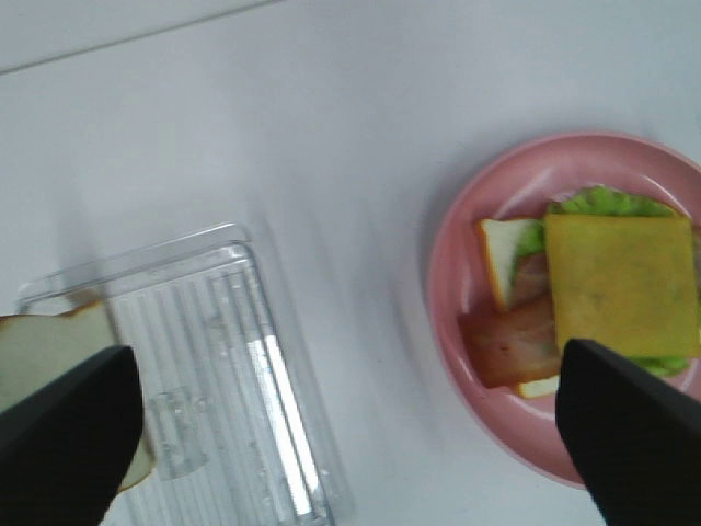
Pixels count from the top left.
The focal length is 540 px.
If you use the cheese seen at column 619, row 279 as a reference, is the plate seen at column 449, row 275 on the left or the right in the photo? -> Left.
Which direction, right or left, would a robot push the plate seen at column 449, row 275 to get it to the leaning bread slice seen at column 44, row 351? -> Left.
